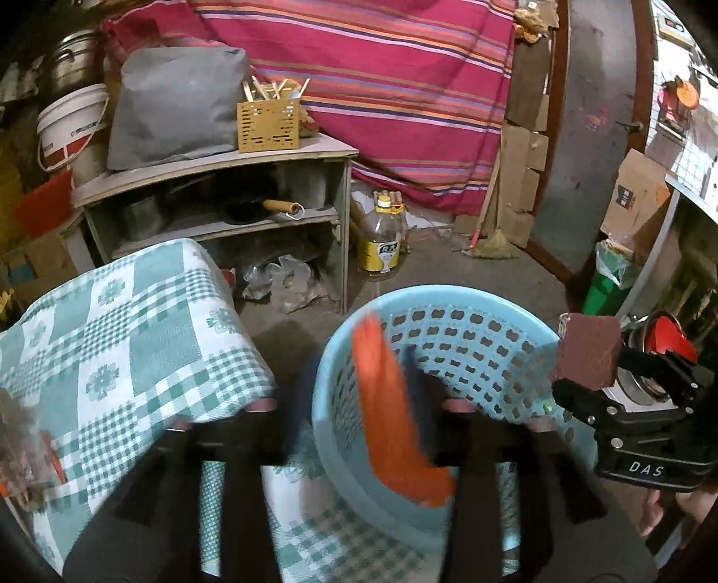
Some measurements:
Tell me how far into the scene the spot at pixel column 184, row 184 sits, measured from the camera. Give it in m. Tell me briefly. Somewhere near 0.67 metres.
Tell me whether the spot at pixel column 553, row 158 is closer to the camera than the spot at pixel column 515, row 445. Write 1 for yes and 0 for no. 0
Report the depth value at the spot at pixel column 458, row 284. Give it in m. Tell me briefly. About 1.16 metres from the camera.
